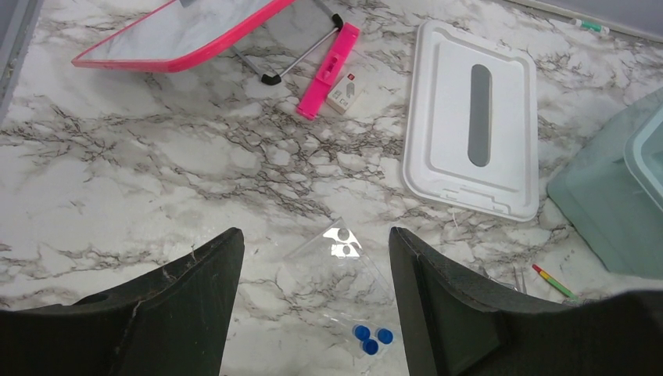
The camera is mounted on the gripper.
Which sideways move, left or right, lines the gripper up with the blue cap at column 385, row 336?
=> right
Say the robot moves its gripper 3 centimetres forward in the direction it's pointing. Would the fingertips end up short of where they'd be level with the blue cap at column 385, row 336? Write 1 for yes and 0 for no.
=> 0
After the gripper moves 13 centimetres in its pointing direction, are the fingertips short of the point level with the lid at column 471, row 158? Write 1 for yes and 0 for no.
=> 1
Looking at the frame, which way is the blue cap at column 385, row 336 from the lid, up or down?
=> down
